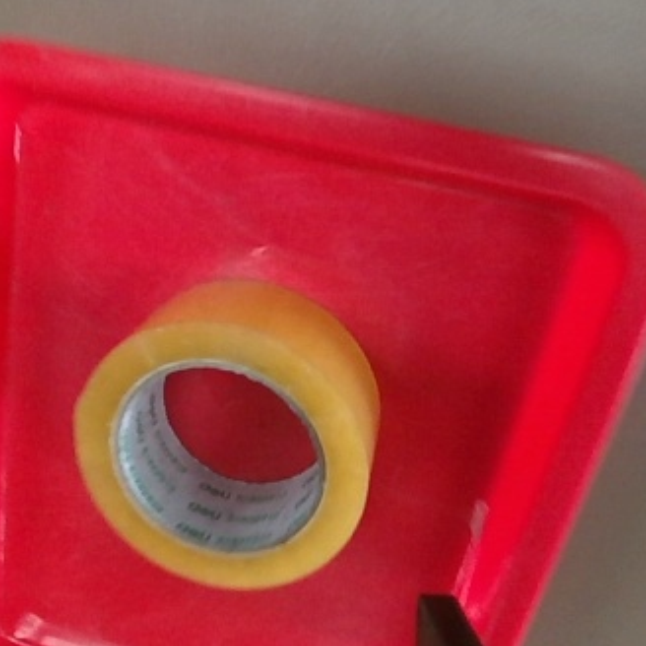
Question: Against the tape at (x=215, y=528), is the red tray at (x=495, y=270) positioned right or left in this shot?
Answer: right

Question: Direction in the image for moving the red tray at (x=495, y=270) to the tape at (x=215, y=528)? Answer up or down.
Answer: down

Question: Robot gripper fingers open to 20 centimetres: is the tape at (x=215, y=528) narrow enough to fit between them?
Answer: yes

